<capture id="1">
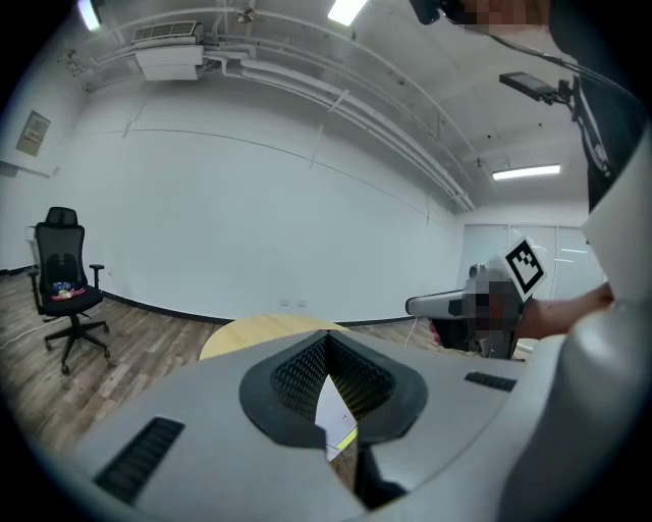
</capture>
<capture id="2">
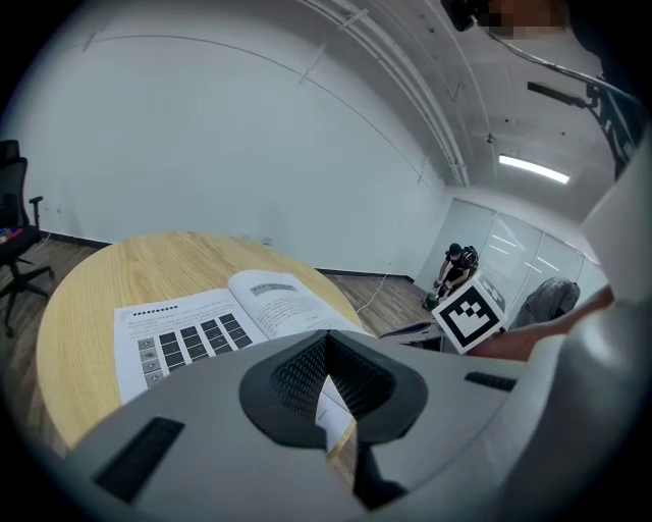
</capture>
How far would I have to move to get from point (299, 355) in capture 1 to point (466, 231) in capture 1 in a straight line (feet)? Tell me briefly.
roughly 16.2 ft
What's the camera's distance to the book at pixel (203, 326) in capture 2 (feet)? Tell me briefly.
Approximately 0.5 ft.
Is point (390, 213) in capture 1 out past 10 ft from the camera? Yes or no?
no
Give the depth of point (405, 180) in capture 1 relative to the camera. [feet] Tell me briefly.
It's roughly 8.2 ft from the lens.
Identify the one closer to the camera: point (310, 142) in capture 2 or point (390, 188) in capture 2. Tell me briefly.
That would be point (310, 142) in capture 2.
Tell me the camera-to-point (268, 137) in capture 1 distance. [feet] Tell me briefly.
The depth is 5.0 ft.
